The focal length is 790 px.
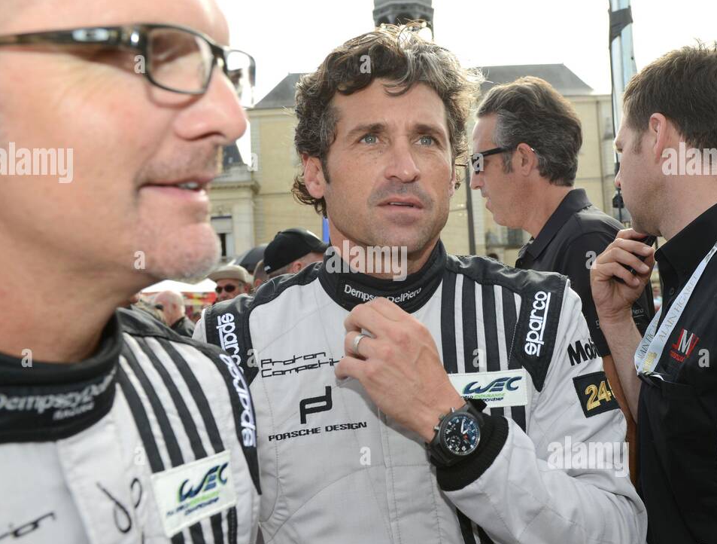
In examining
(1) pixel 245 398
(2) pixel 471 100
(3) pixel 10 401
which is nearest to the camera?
(3) pixel 10 401

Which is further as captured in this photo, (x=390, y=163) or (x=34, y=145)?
(x=390, y=163)

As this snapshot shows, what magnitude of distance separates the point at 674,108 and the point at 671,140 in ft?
0.40

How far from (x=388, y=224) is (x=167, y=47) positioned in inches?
40.0

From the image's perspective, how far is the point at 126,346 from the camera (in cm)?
150

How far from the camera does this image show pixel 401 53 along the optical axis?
222 cm

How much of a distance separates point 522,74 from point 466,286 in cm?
6051

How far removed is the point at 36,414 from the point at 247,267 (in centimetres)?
817

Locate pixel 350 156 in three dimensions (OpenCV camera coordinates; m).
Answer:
(-0.02, -0.33, 2.24)

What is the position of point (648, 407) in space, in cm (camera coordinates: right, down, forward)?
(93, 43, 250)

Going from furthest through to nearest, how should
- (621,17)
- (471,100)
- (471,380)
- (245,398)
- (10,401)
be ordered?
1. (621,17)
2. (471,100)
3. (471,380)
4. (245,398)
5. (10,401)

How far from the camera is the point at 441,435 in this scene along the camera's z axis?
1.62 metres

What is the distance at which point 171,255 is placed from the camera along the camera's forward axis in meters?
1.21

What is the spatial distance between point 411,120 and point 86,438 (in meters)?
1.32

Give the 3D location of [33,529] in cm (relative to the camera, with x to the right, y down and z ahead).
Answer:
(-47, 37, 115)

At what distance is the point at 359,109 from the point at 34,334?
4.11ft

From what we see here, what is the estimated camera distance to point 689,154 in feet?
9.01

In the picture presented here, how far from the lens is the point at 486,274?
210 cm

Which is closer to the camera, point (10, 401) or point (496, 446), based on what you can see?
point (10, 401)

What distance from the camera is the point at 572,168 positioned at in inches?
165

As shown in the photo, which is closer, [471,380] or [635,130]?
[471,380]

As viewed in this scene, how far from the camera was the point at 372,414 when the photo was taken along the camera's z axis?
1940 mm

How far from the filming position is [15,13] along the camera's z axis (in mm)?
1121
